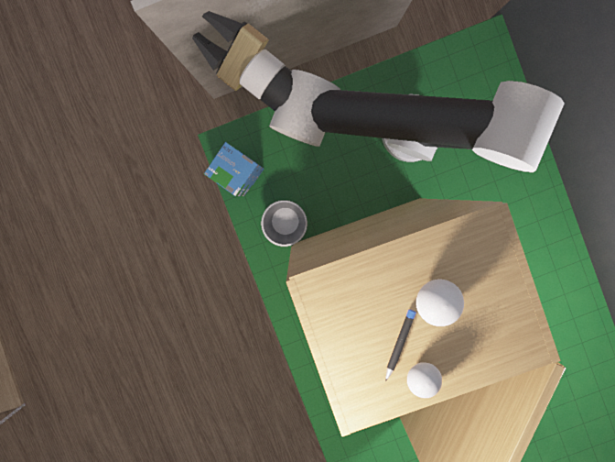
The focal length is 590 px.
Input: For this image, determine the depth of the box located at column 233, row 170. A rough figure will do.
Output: about 105 centimetres
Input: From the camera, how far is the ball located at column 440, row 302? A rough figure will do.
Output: about 70 centimetres
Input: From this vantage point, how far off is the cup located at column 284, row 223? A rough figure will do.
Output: about 125 centimetres
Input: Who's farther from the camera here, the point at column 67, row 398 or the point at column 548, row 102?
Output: the point at column 67, row 398
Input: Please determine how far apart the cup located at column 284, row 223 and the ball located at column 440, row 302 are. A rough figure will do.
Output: about 60 centimetres
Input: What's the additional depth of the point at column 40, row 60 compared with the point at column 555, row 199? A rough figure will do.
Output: about 87 centimetres
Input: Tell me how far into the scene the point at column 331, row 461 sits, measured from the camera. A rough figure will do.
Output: about 129 centimetres
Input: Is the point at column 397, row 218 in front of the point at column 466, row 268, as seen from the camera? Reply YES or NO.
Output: NO
